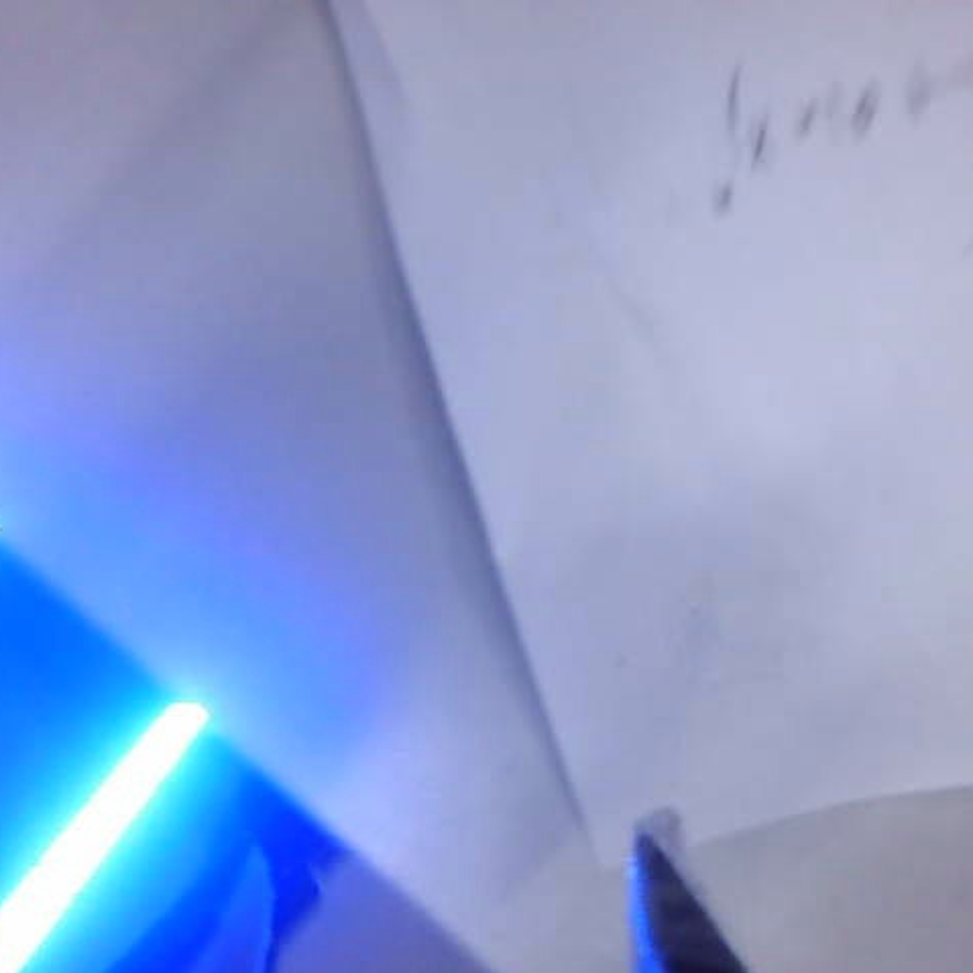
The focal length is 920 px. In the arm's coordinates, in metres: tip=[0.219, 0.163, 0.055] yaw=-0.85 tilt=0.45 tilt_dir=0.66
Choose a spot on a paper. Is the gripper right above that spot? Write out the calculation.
Paper: at (792, 290)
Going straight down, the gripper lands at: (468, 720)
Gap right in the picture ≈ 0.043 m
Gap up in the picture ≈ 0.061 m
Picture right, in the arm's axes = (cos(yaw), sin(yaw)) = (cos(-0.85), sin(-0.85)) = (0.660, -0.751)
Picture up, in the arm's axes = (-sin(yaw), cos(yaw)) = (0.751, 0.660)
Move = gap right × picture right + gap up × picture up = 0.043 × (0.660, -0.751) + 0.061 × (0.751, 0.660) = (0.074, 0.008) m
Target = tip + move = (0.219, 0.163) + (0.074, 0.008) = (0.293, 0.171) m
Distance to move = √(0.074² + 0.008²) = 0.074 m
Lined up (within 0.02 m)? 0.074 ≥ 0.02, so no
